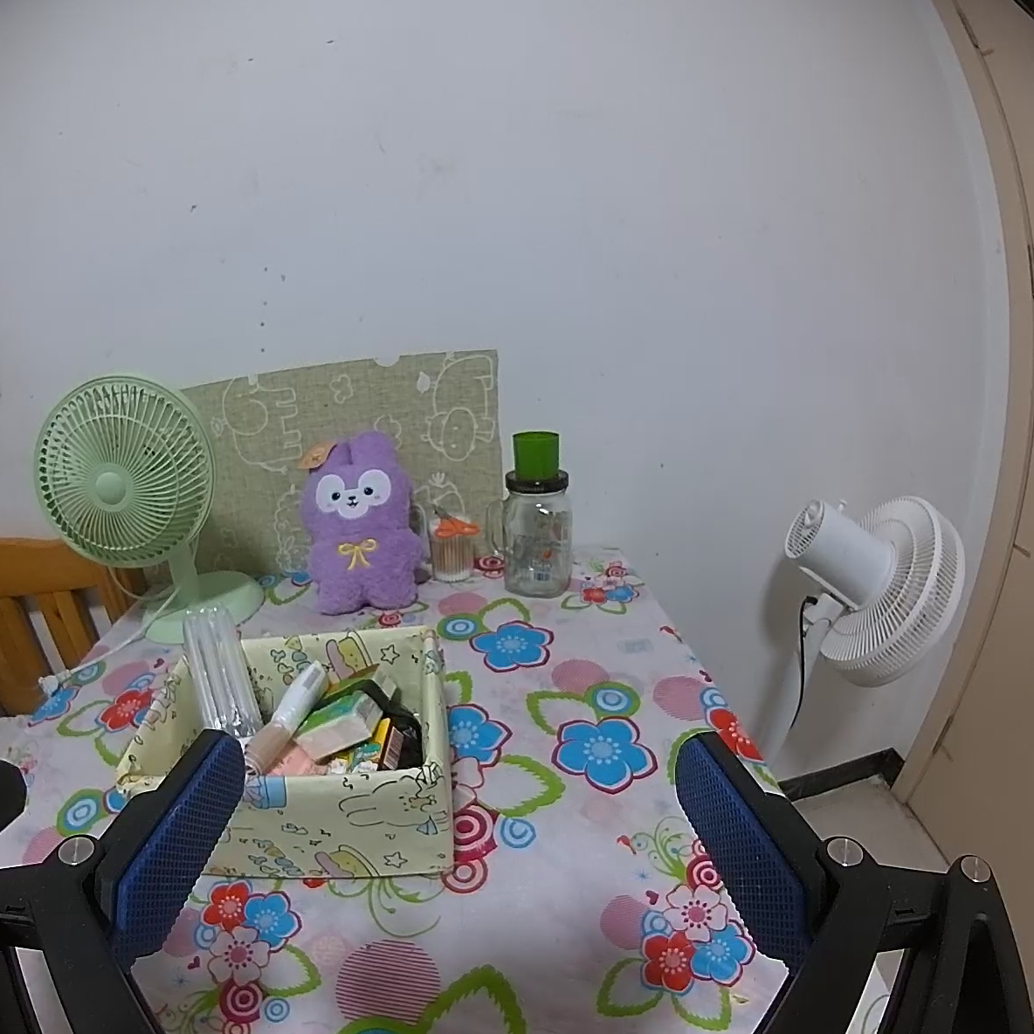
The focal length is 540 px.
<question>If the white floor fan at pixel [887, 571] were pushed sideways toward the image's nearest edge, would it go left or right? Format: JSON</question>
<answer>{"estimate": "right"}</answer>
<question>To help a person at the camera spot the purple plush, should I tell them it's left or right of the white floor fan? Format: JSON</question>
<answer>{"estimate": "left"}</answer>
